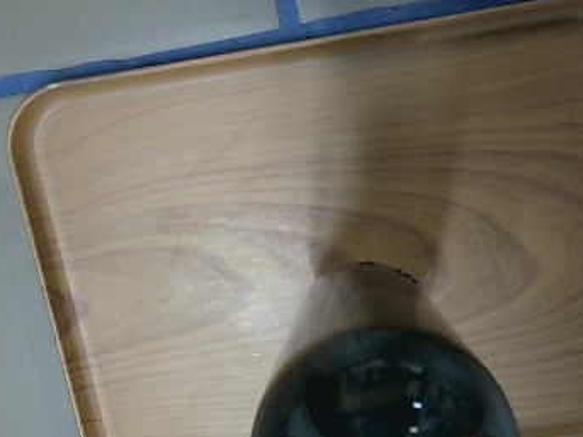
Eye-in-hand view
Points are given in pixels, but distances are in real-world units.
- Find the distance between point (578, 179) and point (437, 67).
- Best guess: 9.0 centimetres.
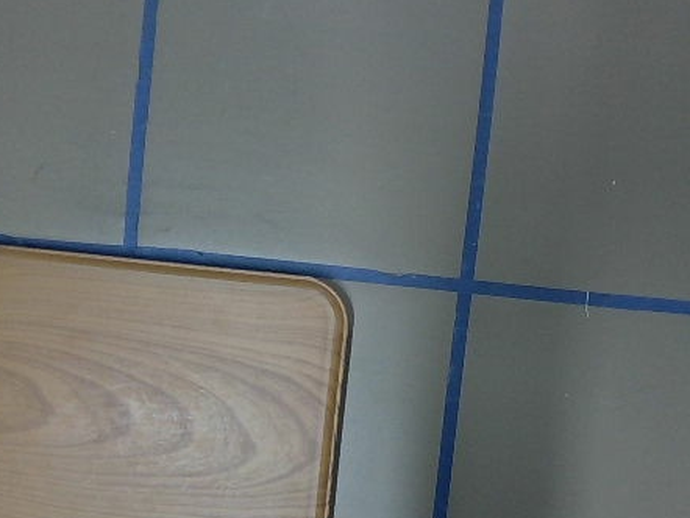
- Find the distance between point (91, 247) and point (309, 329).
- Best guess: 16.9 centimetres.
